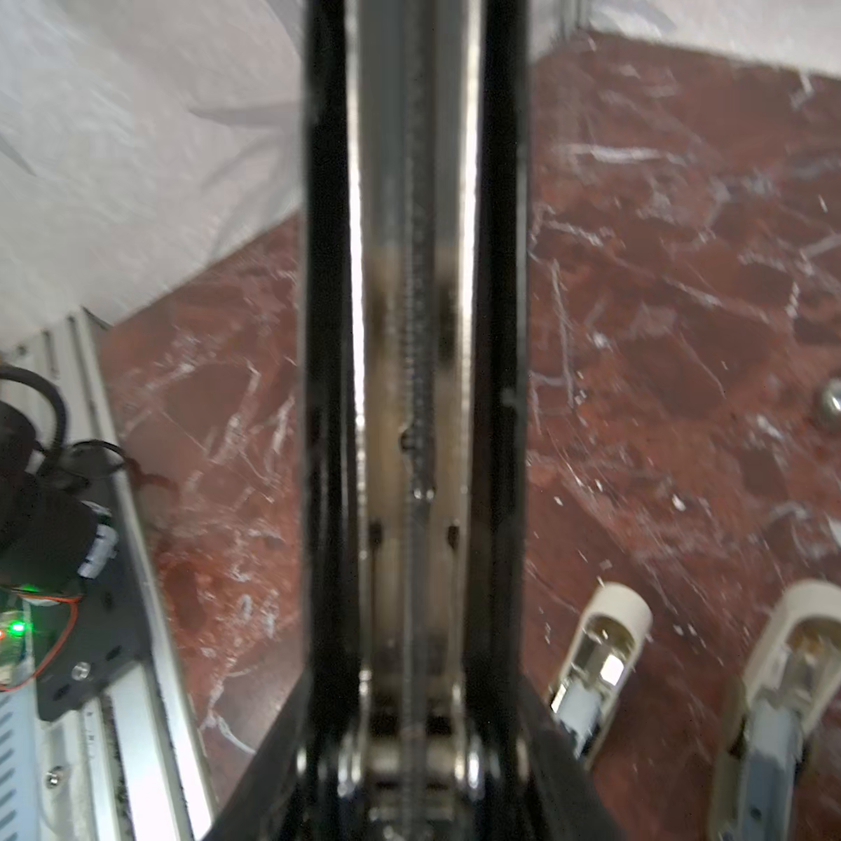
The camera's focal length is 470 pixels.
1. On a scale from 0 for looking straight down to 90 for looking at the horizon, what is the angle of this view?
37°
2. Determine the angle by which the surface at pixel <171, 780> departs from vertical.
87°
